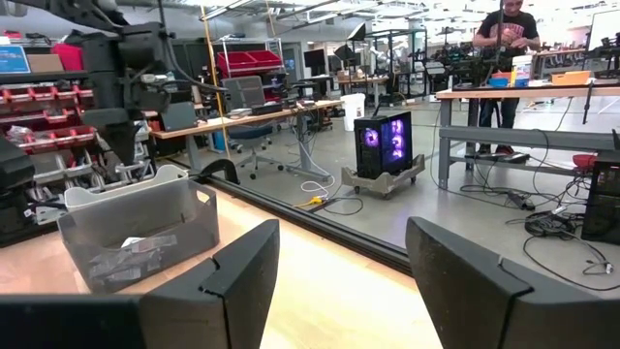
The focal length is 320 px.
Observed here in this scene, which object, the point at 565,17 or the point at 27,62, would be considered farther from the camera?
the point at 565,17

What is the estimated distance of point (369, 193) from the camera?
8.297 feet

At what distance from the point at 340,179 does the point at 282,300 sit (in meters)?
2.547

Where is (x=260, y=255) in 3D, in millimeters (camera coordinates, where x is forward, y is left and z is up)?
(79, 13, -20)

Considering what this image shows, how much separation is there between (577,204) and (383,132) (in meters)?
1.313

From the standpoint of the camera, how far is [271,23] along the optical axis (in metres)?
4.570

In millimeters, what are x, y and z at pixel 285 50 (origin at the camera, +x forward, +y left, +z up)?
(4626, 374, 1850)

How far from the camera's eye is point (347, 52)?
395.9cm

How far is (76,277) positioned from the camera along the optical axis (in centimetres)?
46.4

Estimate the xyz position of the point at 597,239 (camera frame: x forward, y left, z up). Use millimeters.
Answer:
(1630, -1505, -334)

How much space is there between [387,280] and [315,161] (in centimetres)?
312.6

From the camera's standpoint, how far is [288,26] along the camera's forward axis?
4.649 meters

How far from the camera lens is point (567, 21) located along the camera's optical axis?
3475 mm

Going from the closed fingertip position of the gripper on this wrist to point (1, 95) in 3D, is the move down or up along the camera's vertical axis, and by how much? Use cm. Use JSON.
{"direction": "up", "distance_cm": 43.5}

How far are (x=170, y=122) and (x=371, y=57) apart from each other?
3256 mm

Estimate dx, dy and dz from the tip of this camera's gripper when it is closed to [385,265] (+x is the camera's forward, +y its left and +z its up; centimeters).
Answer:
(29.0, -8.4, -9.5)

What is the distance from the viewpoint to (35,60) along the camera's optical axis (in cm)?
166.1

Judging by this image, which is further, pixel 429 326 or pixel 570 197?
pixel 570 197

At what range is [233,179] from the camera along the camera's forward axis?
83.7 cm

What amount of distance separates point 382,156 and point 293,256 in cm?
211.0

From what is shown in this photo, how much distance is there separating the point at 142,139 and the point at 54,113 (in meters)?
0.491

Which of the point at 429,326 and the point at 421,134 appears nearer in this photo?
the point at 429,326

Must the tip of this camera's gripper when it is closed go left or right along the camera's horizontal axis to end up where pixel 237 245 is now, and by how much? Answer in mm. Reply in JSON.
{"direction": "left", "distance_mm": 29}

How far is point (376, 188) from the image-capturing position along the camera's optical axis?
2.474m

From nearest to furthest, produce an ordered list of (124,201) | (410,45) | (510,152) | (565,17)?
1. (124,201)
2. (510,152)
3. (565,17)
4. (410,45)

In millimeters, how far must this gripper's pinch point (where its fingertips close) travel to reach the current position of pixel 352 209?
2191

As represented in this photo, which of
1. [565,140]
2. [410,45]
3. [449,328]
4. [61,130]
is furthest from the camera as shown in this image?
[410,45]
